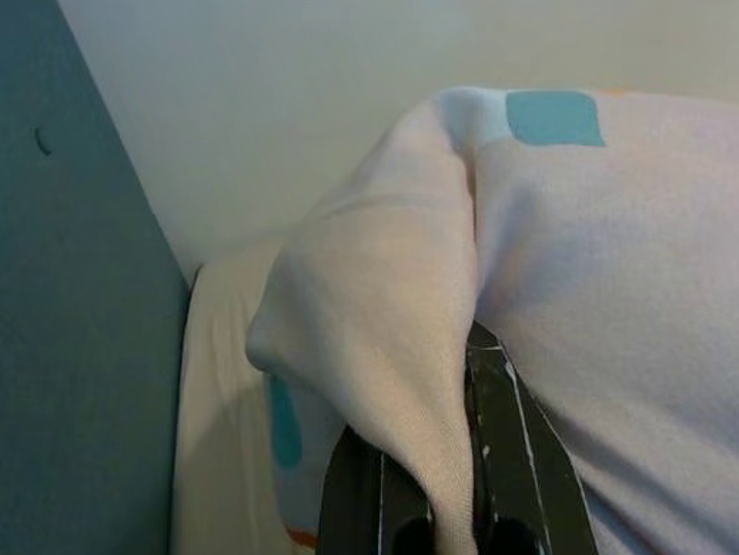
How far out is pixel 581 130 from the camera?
0.118 meters

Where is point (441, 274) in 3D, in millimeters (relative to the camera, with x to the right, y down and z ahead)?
(12, 0, 93)

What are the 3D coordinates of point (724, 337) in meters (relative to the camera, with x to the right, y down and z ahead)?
(0.052, 0.009, 0.082)

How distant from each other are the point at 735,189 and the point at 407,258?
0.064 m

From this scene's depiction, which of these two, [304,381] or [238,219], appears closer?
[304,381]

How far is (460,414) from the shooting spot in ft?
0.242

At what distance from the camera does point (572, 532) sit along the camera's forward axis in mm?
62

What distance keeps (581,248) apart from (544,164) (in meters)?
0.022

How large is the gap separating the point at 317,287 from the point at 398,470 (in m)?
0.034

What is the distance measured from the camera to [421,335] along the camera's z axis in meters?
0.081

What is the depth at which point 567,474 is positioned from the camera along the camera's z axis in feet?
0.223

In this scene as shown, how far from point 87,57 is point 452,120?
2.390ft

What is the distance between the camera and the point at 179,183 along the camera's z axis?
0.848 metres

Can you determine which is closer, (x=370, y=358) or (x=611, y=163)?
(x=370, y=358)

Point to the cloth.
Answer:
[408,367]

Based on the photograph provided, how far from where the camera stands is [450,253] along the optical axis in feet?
0.321

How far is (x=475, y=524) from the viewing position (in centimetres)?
6.7
